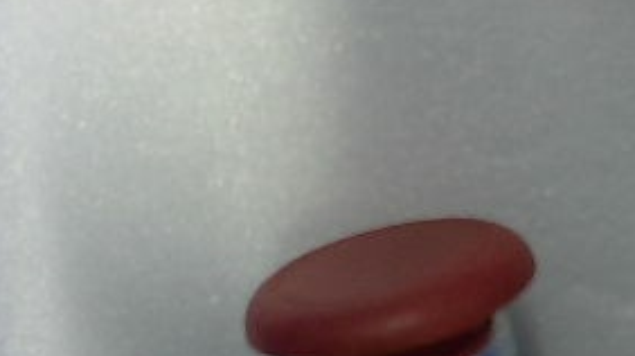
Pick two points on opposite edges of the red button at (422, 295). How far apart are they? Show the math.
Physical span ≈ 4.3 cm
Edges: (248, 325), (530, 278)
Span in the image = √((530 − 248)² + (325 − 278)²) = 286 px
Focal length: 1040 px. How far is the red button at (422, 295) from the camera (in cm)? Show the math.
Depth = focal length × physical span / span in the image = 1040 × 4.3 / 286 = 15.6 cm
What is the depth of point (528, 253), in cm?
16.0
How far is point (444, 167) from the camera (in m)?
0.172
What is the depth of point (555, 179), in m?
0.172
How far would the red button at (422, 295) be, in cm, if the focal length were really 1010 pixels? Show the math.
Depth = focal length × physical span / span in the image = 1010 × 4.3 / 286 = 15.2 cm
